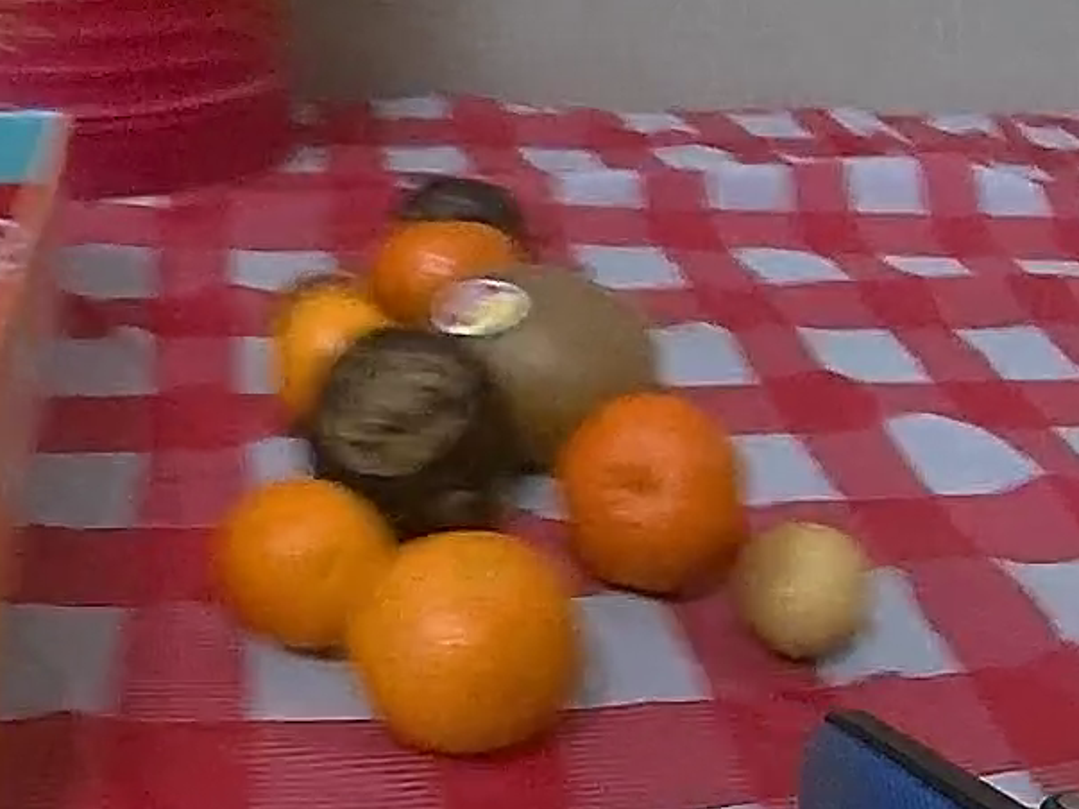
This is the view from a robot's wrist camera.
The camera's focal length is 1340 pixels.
If the brown kiwi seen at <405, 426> slid steadily leftward across the picture while the small pale fruit seen at <802, 580> stayed put, would their side-to-side gap shrink at first? Answer in JSON.
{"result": "no"}
Would shifting the small pale fruit seen at <802, 580> to the right, in the camera's view, reduce its clearance from the brown kiwi? Answer in JSON.
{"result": "no"}
Sweeping your gaze down the frame from its upper edge, which would you notice first, the tangerine seen at <464, 636> or the brown kiwi? Answer in JSON.
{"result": "the brown kiwi"}
Picture a shutter sliding up over the image from the bottom. Which gets covered first: the tangerine seen at <464, 636> or the brown kiwi? Answer in JSON.
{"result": "the tangerine"}
